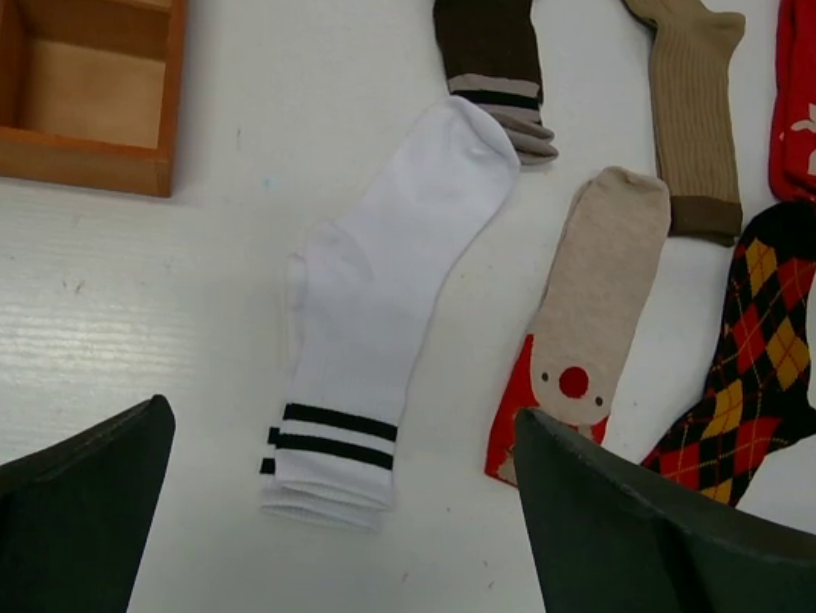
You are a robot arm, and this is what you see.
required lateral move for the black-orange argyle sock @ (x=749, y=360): right
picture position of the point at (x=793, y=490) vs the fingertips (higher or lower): lower
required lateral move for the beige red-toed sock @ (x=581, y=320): right
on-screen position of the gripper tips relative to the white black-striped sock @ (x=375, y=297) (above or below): below
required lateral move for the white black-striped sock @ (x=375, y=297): right
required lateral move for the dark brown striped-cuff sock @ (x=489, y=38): right
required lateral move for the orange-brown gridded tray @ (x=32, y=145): left
